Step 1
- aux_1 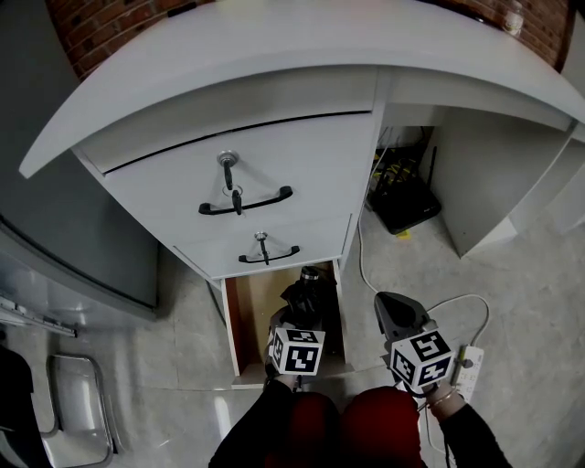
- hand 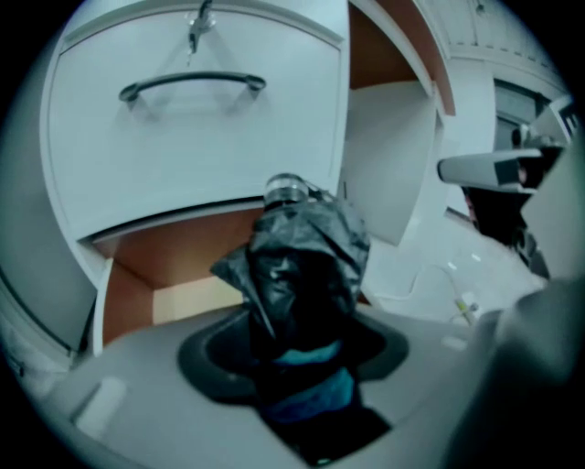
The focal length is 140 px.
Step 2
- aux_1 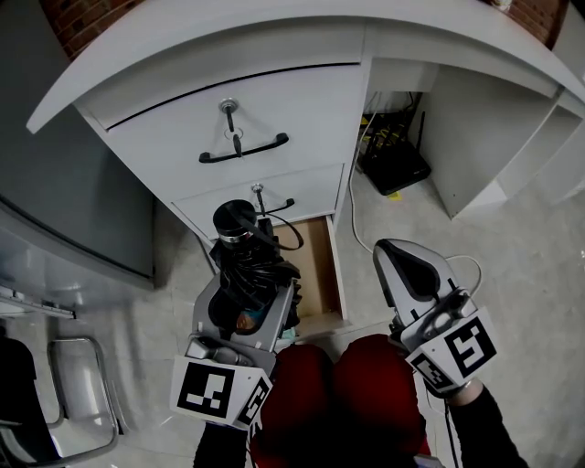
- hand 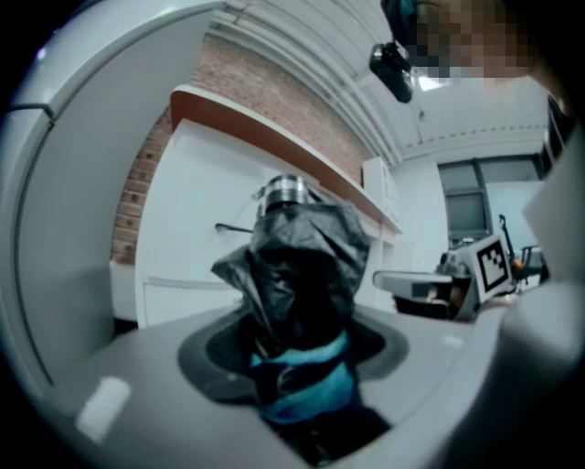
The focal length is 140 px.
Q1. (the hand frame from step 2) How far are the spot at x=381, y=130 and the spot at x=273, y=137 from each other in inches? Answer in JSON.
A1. {"answer_in": 100.3}

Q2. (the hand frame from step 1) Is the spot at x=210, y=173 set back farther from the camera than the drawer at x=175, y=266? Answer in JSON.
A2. {"answer": false}

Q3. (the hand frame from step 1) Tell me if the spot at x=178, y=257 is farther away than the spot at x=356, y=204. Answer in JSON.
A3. {"answer": false}

